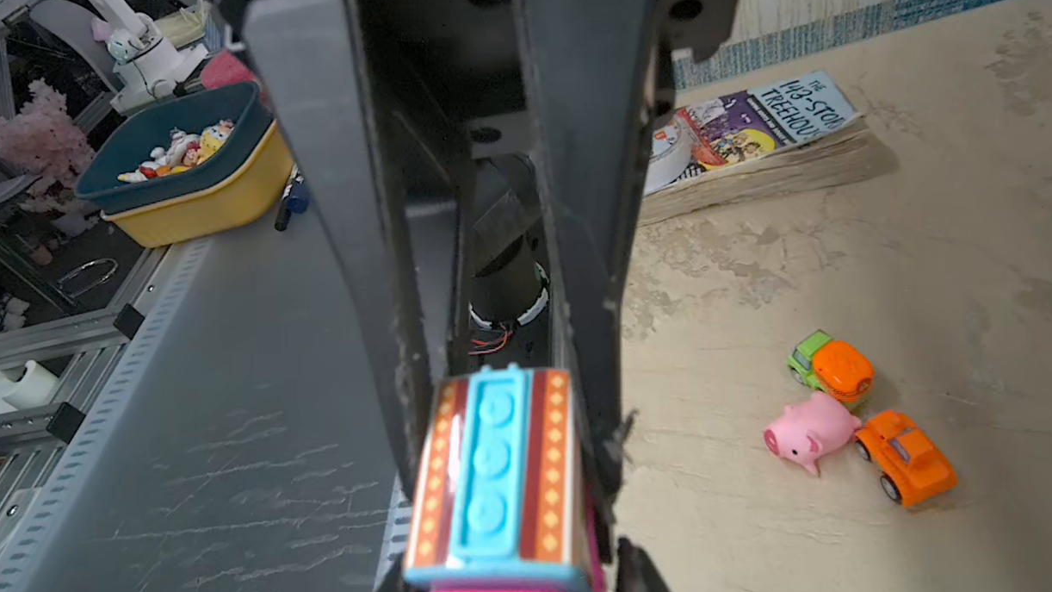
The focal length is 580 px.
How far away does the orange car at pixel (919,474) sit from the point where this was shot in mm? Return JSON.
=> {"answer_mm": 296}
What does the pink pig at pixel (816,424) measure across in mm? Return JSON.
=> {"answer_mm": 43}
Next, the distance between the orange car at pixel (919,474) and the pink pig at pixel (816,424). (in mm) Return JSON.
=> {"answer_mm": 50}
